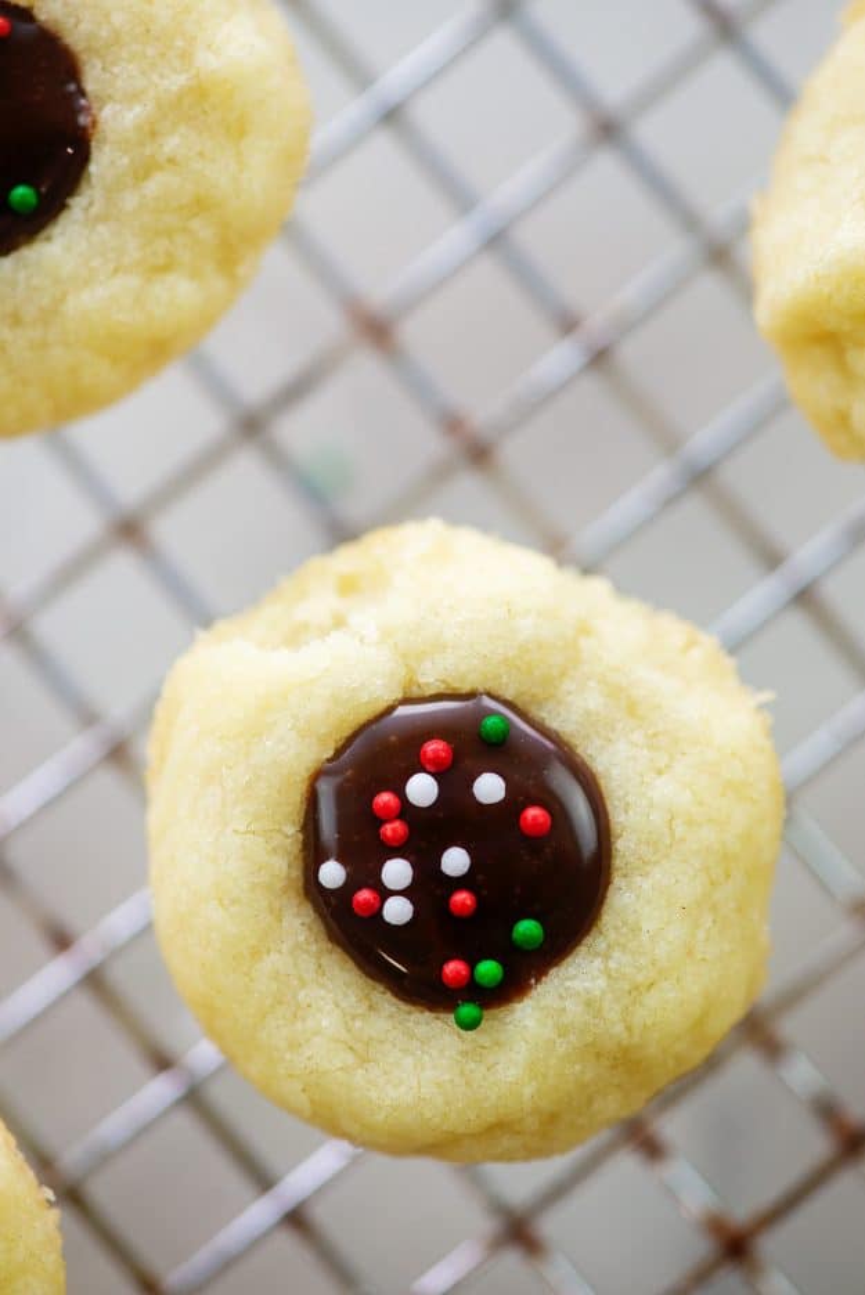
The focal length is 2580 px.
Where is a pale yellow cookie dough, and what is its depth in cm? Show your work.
Position in the image: (554, 677)
Opposite edges: (161, 704), (759, 987)
Apparent span = √((759 - 161)² + (987 - 704)²) = 662 px
True span ≈ 4.3 cm
Distance from the camera = focal length · true span / apparent span = 2580 · 4.3 / 662 = 16.8 cm
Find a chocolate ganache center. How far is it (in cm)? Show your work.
Position in the image: (457, 851)
Opposite edges: (421, 702), (493, 1006)
Apparent span = √((493 - 421)² + (1006 - 702)²) = 312 px
True span ≈ 2.0 cm
Distance from the camera = focal length · true span / apparent span = 2580 · 2.0 / 312 = 16.5 cm
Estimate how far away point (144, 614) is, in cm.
21.2
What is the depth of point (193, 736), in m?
0.169
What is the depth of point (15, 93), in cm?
16.8
